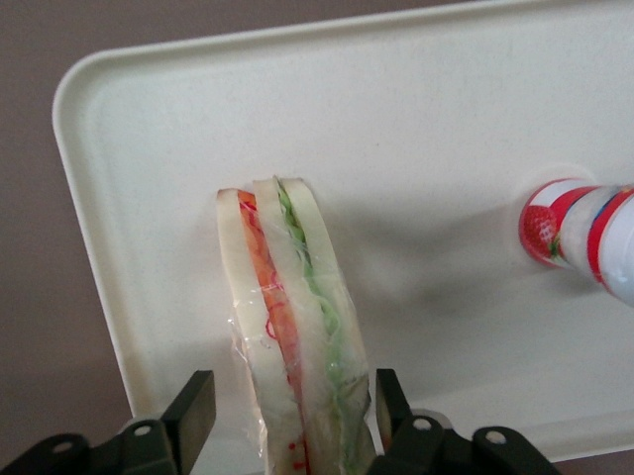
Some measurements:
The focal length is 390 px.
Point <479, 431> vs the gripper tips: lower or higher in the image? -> lower
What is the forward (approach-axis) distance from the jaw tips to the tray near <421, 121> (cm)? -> 5.7 centimetres
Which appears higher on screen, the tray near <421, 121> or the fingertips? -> the tray near <421, 121>
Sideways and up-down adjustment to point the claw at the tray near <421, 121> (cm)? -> 6.6 centimetres right, 10.9 centimetres up
